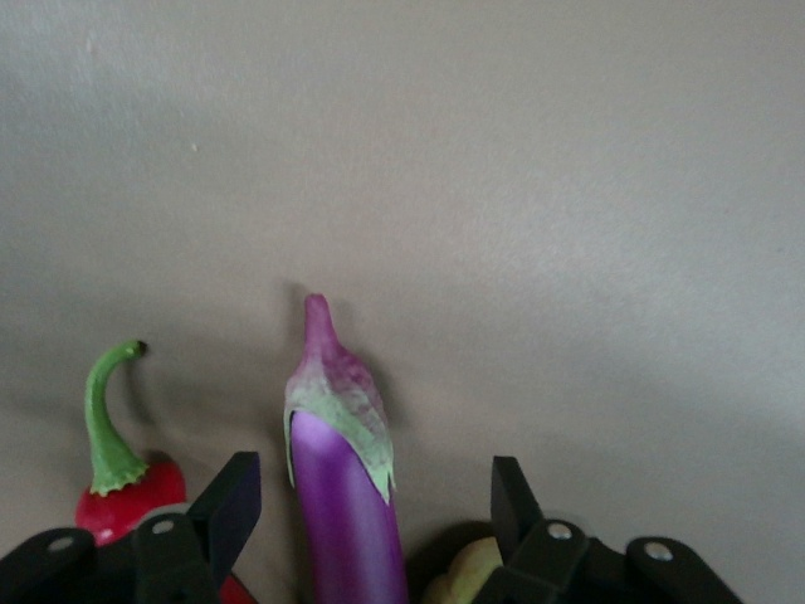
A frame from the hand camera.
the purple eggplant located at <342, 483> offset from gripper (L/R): Left 11 millimeters.
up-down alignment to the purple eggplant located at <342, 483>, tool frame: Up 4 millimeters.
